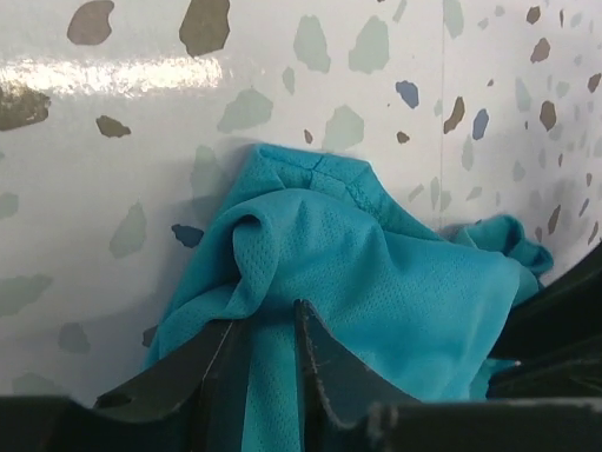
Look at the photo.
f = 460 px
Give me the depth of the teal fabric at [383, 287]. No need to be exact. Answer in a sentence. It's roughly 15 centimetres from the lens.
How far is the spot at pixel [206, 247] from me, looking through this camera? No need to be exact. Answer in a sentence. That's 13 centimetres.
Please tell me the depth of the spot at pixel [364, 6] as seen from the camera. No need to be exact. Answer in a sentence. The spot at pixel [364, 6] sits about 17 centimetres away.
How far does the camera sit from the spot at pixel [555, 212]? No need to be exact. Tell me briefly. 30 centimetres from the camera.
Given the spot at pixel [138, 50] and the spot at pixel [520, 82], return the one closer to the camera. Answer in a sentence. The nearer one is the spot at pixel [138, 50].
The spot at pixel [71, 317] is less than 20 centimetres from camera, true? yes
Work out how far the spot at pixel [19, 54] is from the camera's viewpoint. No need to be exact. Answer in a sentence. Its depth is about 10 centimetres.
